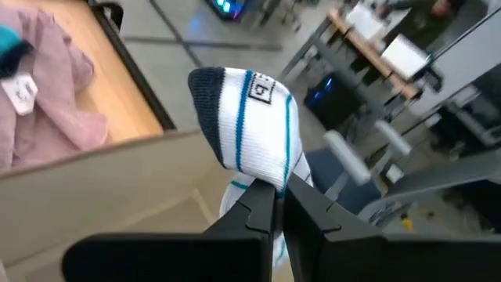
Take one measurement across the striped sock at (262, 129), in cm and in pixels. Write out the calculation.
True span ≈ 3.6 cm
Opposite edges: (209, 142), (298, 121)
Span in the image = √((298 − 209)² + (142 − 121)²) = 91 px
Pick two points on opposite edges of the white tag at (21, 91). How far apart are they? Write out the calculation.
True span ≈ 5.1 cm
Opposite edges: (14, 77), (32, 110)
Span in the image = √((32 − 14)² + (110 − 77)²) = 38 px
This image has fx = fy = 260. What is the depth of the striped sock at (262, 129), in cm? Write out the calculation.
Depth = focal length × true span / span in the image = 260 × 3.6 / 91 = 10.3 cm
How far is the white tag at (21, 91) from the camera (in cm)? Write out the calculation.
Depth = focal length × true span / span in the image = 260 × 5.1 / 38 = 34.9 cm
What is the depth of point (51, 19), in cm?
40.3
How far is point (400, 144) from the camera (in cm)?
146.6
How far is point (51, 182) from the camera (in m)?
0.208
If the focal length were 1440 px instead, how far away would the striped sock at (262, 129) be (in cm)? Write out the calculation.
Depth = focal length × true span / span in the image = 1440 × 3.6 / 91 = 57.0 cm
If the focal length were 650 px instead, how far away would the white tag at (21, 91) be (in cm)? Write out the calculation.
Depth = focal length × true span / span in the image = 650 × 5.1 / 38 = 87.2 cm
